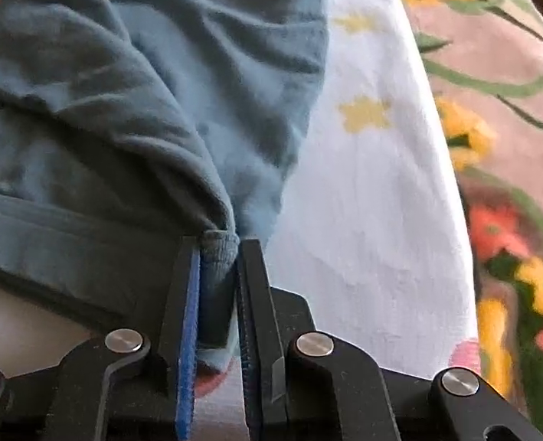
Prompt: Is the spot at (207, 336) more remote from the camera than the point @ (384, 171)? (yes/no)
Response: no

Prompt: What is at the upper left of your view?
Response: Grey-blue cloth

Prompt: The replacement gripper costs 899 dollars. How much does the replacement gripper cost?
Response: 899 dollars

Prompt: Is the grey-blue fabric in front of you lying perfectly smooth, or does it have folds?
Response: It has folds and creases in it.

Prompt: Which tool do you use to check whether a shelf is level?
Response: A spirit level

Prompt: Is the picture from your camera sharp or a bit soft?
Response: A bit soft

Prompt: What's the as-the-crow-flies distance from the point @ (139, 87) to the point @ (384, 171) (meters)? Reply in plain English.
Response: It's about 0.100 m.

